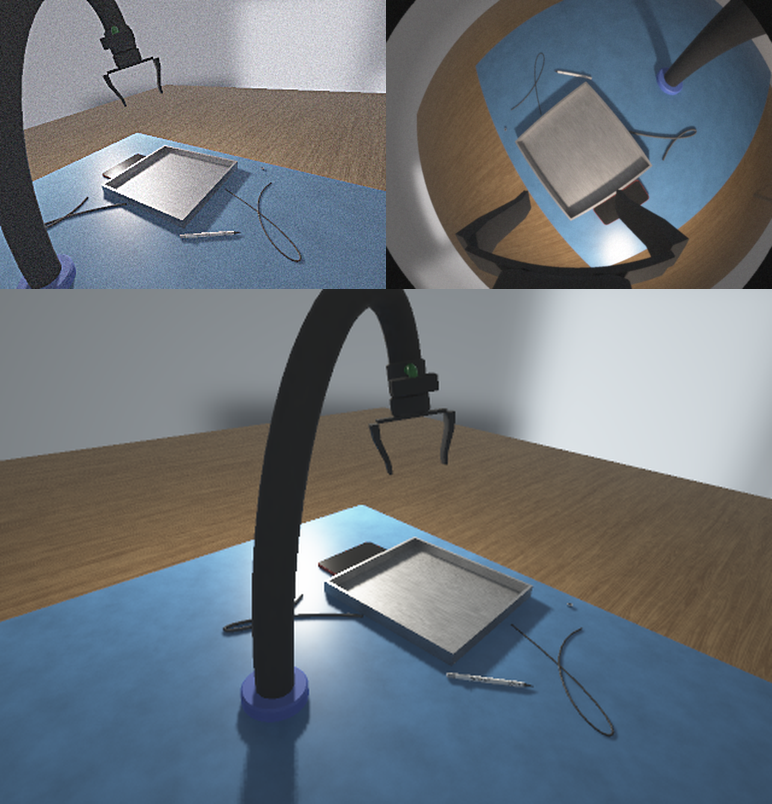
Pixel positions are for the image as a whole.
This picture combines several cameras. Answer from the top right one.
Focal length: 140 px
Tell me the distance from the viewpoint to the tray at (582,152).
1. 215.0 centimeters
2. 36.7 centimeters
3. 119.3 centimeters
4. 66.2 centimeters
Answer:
2. 36.7 centimeters
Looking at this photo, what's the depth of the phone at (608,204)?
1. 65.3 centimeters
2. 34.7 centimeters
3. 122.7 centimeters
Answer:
2. 34.7 centimeters
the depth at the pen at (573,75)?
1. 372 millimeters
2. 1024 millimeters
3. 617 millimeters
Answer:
1. 372 millimeters
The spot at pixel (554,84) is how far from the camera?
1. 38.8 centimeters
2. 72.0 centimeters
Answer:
1. 38.8 centimeters
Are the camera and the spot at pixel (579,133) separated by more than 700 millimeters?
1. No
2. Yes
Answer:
1. No
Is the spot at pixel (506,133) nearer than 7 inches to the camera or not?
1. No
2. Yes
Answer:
1. No
